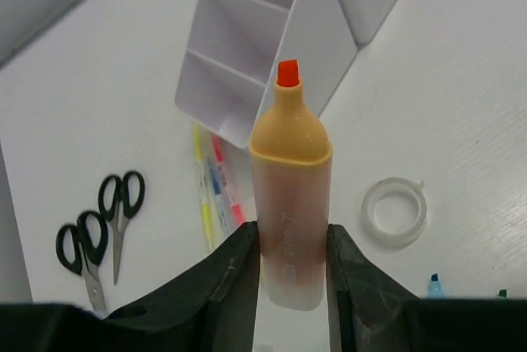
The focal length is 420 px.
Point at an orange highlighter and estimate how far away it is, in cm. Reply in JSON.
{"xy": [289, 148], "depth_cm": 11.0}
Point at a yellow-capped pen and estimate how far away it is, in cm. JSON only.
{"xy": [201, 197], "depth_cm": 40.6}
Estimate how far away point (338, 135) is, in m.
0.377
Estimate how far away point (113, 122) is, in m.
0.480
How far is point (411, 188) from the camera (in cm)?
33.7
